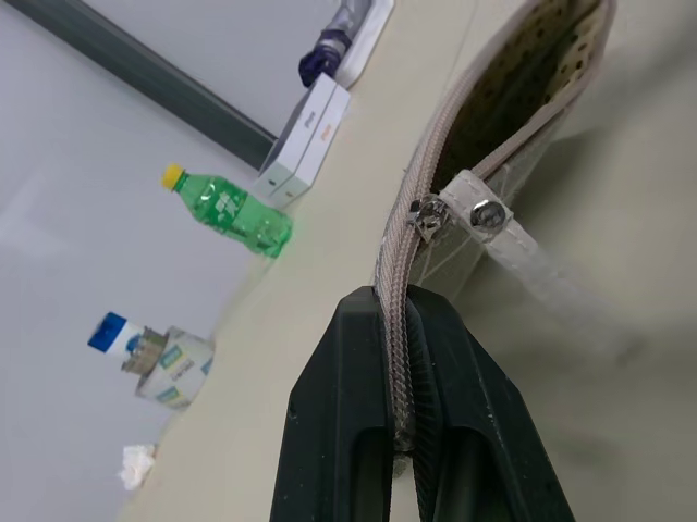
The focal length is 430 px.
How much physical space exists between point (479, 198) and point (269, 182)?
50.4 centimetres

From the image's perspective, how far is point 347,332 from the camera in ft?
0.24

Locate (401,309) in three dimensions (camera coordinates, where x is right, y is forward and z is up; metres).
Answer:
(0.010, 0.080, -0.009)

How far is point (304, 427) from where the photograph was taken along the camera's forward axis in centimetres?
6.1

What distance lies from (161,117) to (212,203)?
0.53m

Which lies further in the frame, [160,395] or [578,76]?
[160,395]

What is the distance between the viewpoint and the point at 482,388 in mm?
65

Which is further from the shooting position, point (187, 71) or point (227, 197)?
point (187, 71)

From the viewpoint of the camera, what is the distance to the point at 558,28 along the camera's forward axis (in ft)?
0.47

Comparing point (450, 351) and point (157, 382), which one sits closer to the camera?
point (450, 351)

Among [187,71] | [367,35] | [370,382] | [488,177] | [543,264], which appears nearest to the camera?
[370,382]

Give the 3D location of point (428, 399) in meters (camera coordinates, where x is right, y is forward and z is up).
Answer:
(0.012, 0.066, -0.021)

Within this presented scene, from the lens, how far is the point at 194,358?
1.645ft

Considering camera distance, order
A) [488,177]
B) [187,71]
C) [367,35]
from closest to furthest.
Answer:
[488,177] < [367,35] < [187,71]

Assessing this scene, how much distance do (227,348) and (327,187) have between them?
0.714 ft

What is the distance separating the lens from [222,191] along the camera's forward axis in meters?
0.47

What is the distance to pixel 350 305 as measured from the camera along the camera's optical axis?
0.261 ft

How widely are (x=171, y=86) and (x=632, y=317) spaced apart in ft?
3.00

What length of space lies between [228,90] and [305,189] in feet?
1.63

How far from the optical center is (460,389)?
6.4 centimetres

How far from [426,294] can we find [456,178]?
23mm

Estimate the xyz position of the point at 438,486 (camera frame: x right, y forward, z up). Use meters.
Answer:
(0.014, 0.066, -0.034)

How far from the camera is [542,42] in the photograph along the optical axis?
0.14 meters
